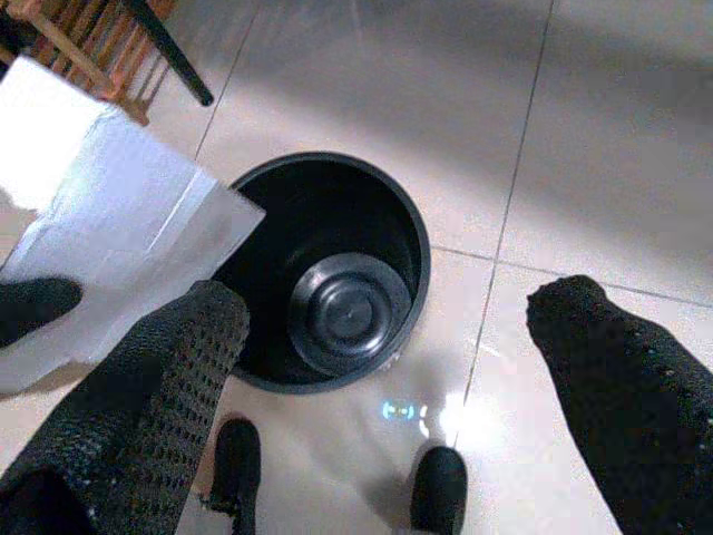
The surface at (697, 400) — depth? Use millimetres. The camera sees the surface at (697, 400) at a depth of 59 mm.
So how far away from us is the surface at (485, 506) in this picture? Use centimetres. The estimated depth of the surface at (485, 506) from the camera is 56.8 cm.
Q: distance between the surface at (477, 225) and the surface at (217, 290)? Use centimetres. The surface at (217, 290) lies at a distance from the surface at (477, 225) of about 62.4 cm.
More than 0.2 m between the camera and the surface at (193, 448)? Nope.
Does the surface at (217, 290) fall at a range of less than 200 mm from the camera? Yep.
